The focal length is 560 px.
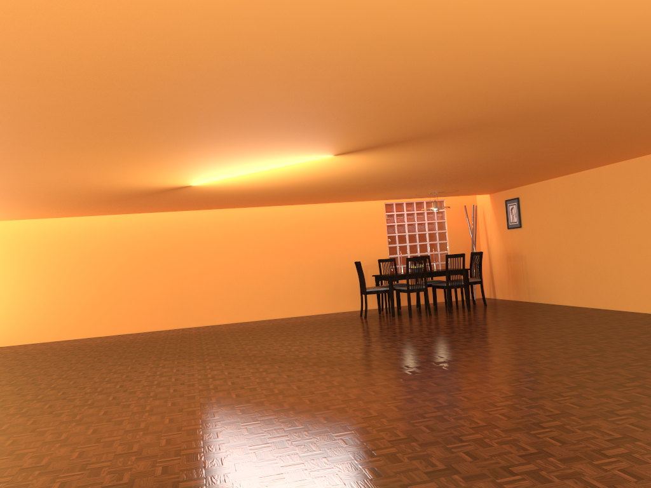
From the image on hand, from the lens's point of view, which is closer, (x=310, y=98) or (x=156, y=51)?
(x=156, y=51)

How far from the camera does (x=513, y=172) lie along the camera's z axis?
6.63m

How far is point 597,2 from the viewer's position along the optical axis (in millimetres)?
2014

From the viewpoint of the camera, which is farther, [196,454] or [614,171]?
[614,171]

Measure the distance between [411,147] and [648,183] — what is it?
3.16 metres

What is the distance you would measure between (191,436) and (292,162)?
2.57 m

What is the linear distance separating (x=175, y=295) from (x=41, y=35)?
267 inches

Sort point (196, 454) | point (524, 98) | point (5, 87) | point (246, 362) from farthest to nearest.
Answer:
point (246, 362) > point (524, 98) > point (196, 454) > point (5, 87)

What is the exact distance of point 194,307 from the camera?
27.8 feet

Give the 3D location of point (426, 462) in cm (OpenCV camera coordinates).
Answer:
(42, 91, 233)

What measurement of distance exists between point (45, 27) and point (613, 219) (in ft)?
21.0

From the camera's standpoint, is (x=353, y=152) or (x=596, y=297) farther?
(x=596, y=297)

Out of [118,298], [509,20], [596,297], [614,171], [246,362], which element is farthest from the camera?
[118,298]

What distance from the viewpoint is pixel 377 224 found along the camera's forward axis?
9.22m

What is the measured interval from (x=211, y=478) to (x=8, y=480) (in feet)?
3.13

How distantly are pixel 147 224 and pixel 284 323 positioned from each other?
8.28ft

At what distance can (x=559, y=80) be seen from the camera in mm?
2961

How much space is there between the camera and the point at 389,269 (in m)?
8.70

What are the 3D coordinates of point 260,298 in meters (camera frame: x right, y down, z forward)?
(-1.00, 0.85, 8.72)

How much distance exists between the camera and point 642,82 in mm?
3125

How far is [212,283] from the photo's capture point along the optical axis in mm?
8560

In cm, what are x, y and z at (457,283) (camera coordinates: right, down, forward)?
(182, 54, 777)

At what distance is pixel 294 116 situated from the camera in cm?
328
